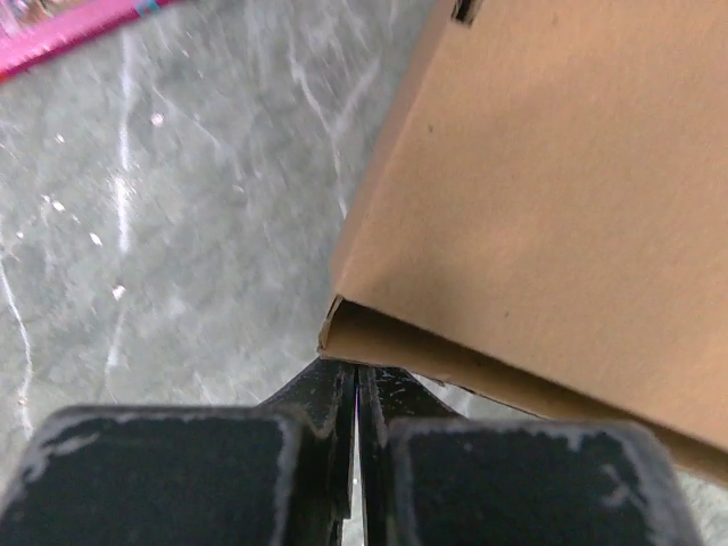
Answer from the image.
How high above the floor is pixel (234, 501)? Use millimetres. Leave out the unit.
132
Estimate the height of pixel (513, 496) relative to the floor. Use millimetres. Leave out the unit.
133
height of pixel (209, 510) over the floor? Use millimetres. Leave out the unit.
132
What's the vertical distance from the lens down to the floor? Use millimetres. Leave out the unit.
158
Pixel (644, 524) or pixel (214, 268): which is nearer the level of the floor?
pixel (214, 268)
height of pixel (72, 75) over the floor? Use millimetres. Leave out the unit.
0
